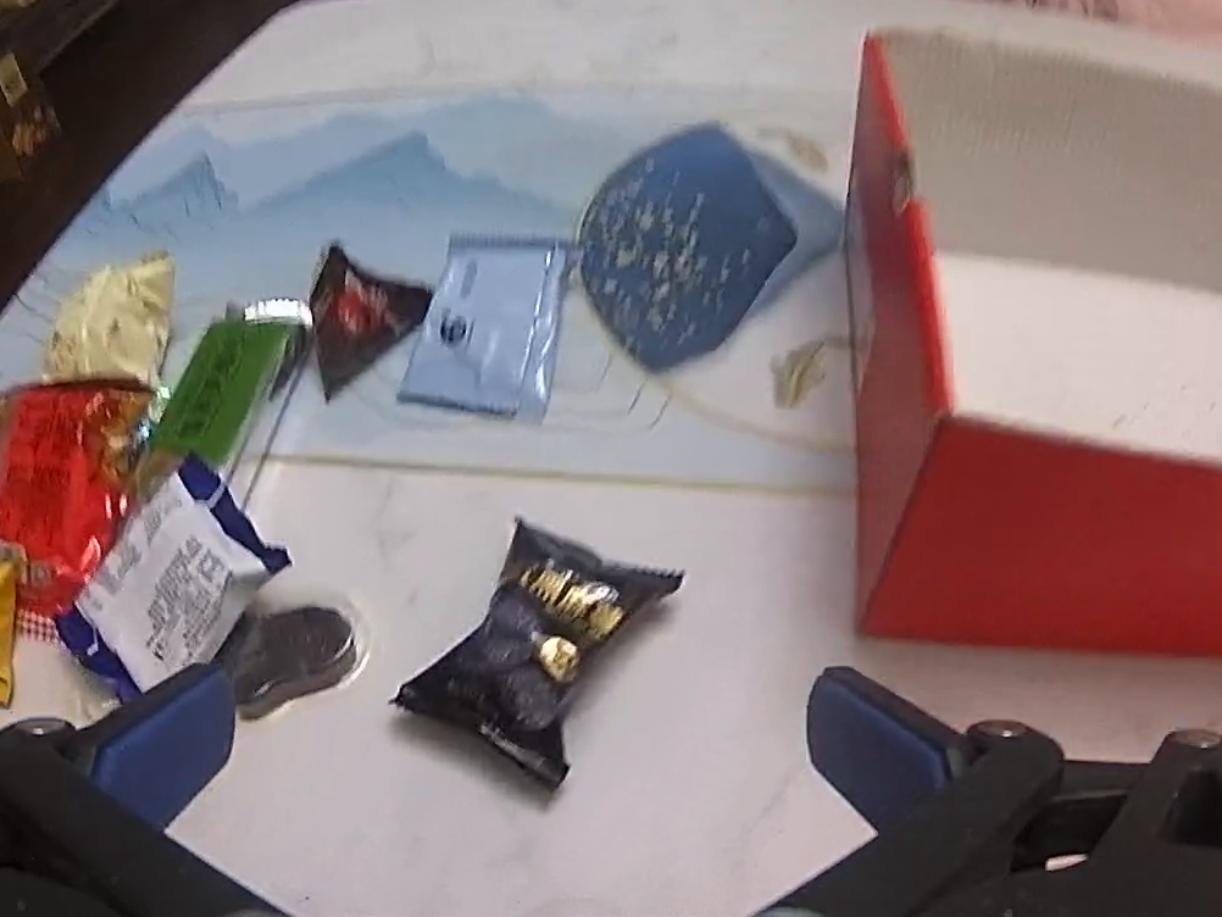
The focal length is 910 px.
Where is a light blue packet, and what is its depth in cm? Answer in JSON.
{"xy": [487, 331], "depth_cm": 36.5}
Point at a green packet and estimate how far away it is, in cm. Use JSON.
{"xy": [228, 385], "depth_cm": 35.4}
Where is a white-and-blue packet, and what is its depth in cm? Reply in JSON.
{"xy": [176, 578], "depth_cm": 28.1}
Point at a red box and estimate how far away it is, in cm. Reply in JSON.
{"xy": [1155, 535], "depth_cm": 20.2}
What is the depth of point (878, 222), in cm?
29.6
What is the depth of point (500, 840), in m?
0.250
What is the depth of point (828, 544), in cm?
30.1
